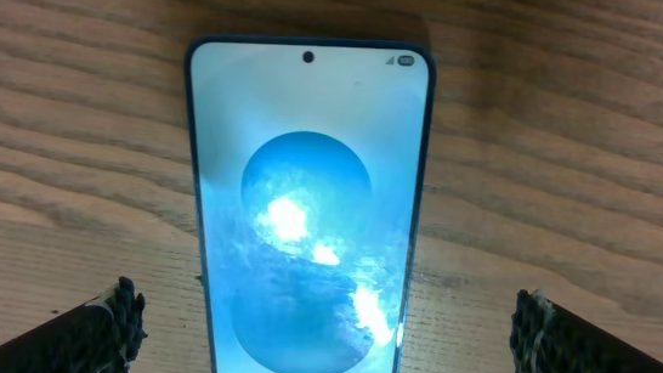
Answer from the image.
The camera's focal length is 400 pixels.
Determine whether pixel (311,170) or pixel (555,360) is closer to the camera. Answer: pixel (555,360)
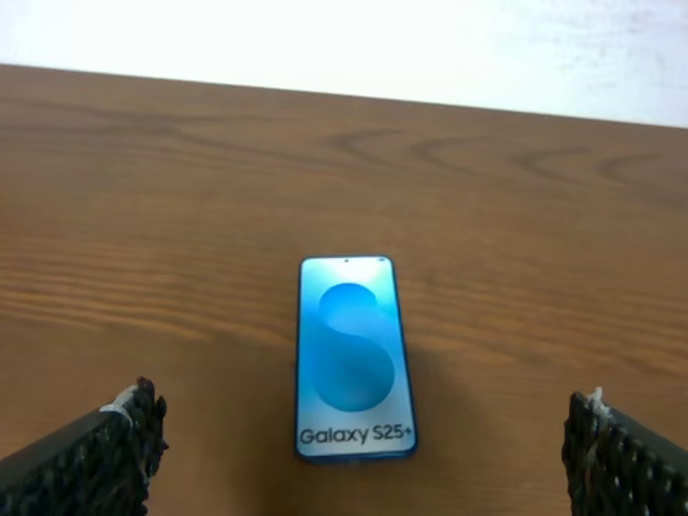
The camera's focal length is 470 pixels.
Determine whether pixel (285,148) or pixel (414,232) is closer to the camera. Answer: pixel (414,232)
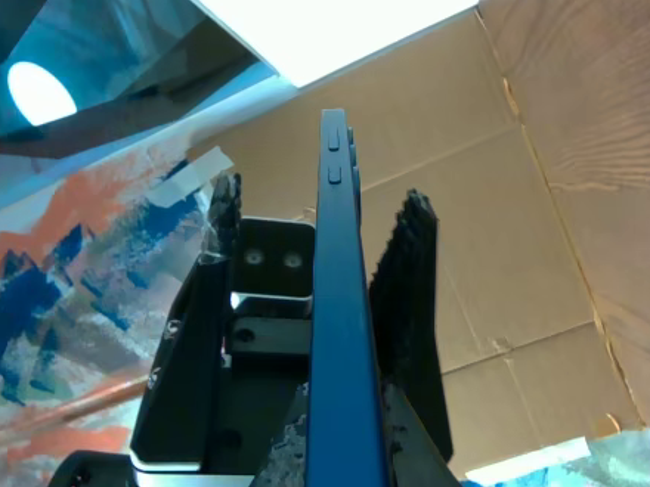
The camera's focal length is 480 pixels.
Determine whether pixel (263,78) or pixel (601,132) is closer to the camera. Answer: pixel (601,132)
